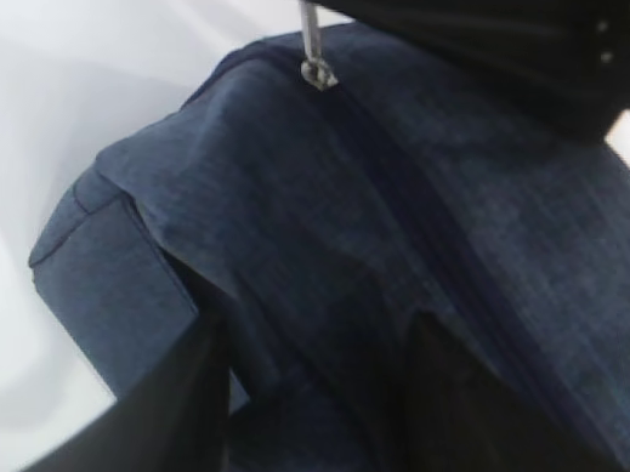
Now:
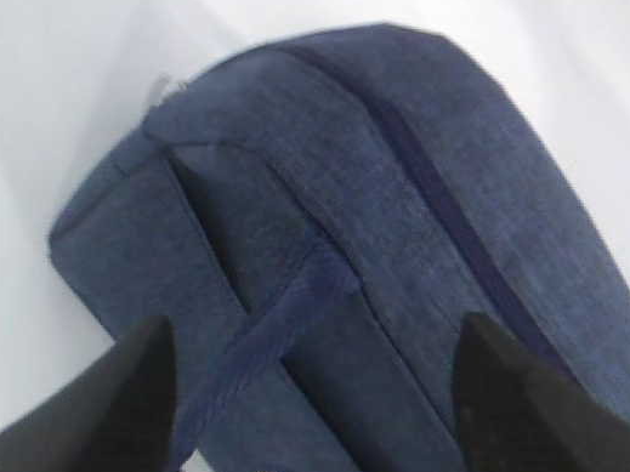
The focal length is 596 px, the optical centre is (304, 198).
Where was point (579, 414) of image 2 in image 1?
on the gripper
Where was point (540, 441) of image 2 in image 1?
on the gripper
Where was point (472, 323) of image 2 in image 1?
on the gripper
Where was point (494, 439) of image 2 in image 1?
on the gripper
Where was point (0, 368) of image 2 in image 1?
out of view
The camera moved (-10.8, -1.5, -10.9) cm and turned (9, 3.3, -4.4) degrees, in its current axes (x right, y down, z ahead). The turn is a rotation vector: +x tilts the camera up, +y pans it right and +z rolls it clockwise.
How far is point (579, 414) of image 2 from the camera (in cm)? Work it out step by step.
In image 1: it moves with the camera, so can't triangulate
Depth ≈ 8.3 cm
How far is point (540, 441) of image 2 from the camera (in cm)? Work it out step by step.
In image 1: it moves with the camera, so can't triangulate
Depth ≈ 8.2 cm
